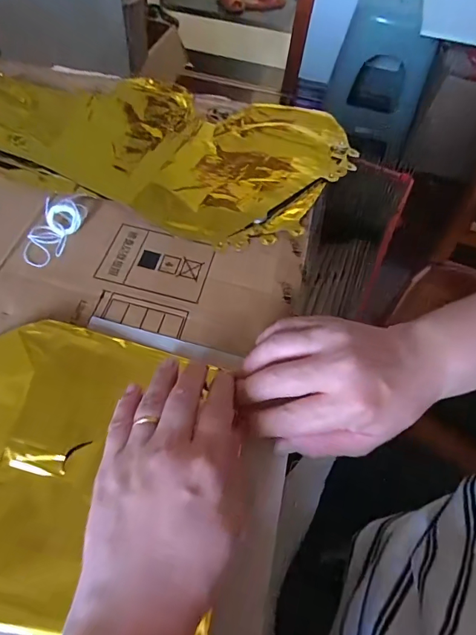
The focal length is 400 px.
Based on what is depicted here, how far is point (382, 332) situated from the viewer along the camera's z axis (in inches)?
10.84

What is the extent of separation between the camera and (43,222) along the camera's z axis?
341 millimetres

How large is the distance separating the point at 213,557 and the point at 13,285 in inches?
9.77

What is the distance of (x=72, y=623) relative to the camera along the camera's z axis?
17.4 centimetres

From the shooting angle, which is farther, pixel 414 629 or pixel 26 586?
pixel 414 629

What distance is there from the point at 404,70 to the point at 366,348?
6.320ft

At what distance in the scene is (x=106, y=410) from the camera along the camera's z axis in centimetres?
26.6

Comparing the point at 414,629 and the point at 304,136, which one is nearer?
the point at 414,629

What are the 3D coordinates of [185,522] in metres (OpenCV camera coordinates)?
(-0.025, 0.096, 0.193)

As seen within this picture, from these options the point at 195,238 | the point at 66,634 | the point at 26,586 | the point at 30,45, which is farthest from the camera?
the point at 30,45

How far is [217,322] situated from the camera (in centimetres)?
31.9

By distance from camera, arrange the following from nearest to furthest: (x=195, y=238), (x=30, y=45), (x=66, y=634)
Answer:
(x=66, y=634), (x=195, y=238), (x=30, y=45)

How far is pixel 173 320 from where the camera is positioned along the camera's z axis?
1.033 feet

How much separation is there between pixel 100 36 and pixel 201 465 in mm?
1425

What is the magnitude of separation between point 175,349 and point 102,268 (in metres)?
0.099

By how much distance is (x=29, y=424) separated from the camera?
0.820ft

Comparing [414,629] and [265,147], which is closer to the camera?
[414,629]

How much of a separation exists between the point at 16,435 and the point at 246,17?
270.2 cm

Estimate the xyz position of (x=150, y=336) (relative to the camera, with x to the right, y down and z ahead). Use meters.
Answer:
(-0.067, 0.014, 0.303)

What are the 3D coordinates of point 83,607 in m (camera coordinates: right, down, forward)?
(-0.067, 0.125, 0.178)

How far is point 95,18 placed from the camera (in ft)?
3.809

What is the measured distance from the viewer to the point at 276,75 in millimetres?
1916

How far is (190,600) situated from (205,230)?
0.273 meters
